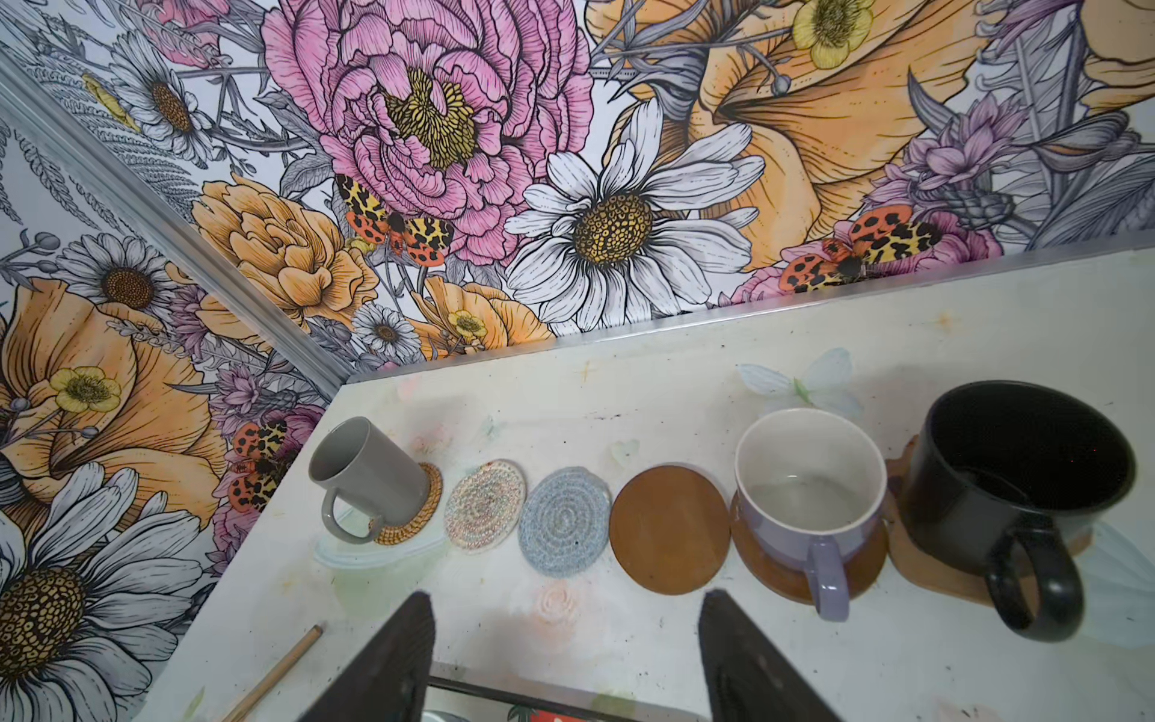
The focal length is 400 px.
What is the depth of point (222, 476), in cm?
65.5
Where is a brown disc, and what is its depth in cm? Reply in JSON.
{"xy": [668, 517], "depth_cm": 37.3}
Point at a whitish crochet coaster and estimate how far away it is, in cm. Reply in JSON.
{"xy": [487, 500], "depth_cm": 47.3}
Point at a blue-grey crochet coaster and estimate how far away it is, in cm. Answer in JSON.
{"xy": [563, 532], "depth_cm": 41.0}
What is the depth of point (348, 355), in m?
0.80
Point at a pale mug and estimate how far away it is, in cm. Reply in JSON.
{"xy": [363, 470], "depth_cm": 43.6}
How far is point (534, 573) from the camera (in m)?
0.40
